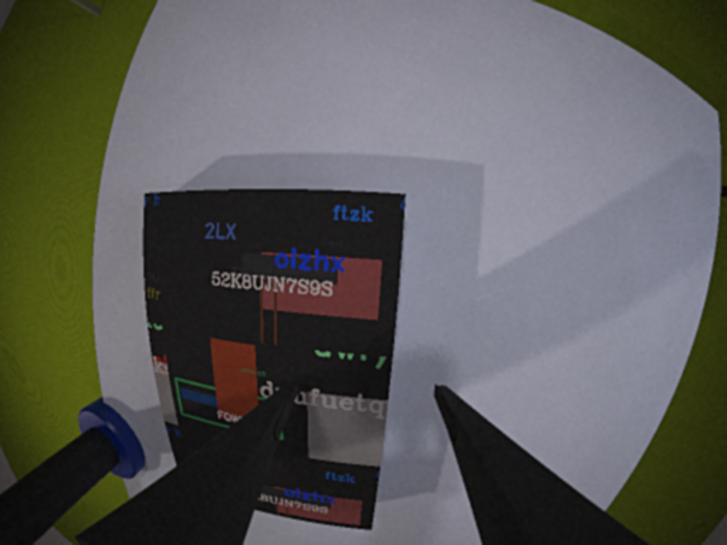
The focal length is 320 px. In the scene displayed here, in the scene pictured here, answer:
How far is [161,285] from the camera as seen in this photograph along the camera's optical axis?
17.3 centimetres

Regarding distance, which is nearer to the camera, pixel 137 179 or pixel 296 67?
pixel 296 67

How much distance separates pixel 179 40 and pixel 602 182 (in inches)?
13.04

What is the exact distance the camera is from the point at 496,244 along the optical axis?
18.0 cm

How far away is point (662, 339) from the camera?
0.18 metres

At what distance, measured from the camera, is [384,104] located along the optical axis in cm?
17.5

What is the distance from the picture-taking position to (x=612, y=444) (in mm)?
191

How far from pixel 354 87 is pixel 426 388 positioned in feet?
0.65

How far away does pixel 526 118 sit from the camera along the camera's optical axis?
167 millimetres

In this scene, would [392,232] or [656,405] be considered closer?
[392,232]

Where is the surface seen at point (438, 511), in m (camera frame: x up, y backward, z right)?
(-0.201, -0.212, 0.063)

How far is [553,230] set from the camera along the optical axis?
176 mm

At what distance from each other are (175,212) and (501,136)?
202 mm

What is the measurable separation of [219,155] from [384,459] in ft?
0.80

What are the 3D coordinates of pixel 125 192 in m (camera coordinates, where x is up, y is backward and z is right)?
(0.063, -0.198, -0.187)

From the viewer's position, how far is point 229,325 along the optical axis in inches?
6.77
